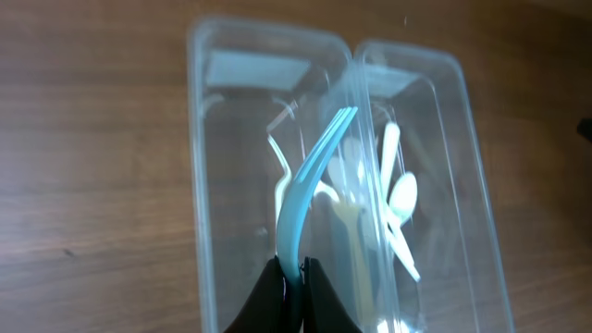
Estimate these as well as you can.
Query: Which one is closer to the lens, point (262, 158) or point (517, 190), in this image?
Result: point (262, 158)
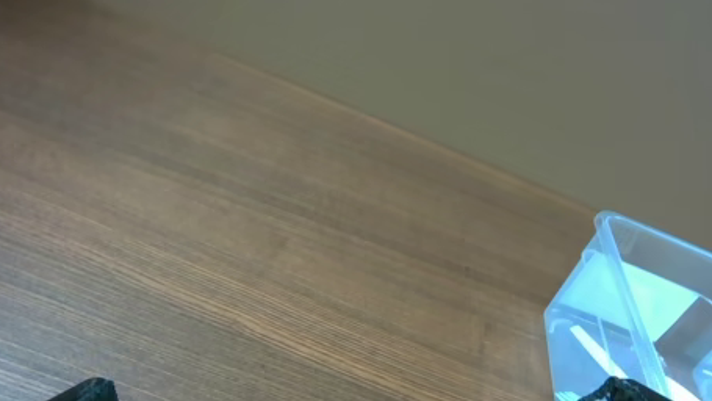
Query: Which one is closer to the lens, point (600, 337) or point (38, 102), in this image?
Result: point (600, 337)
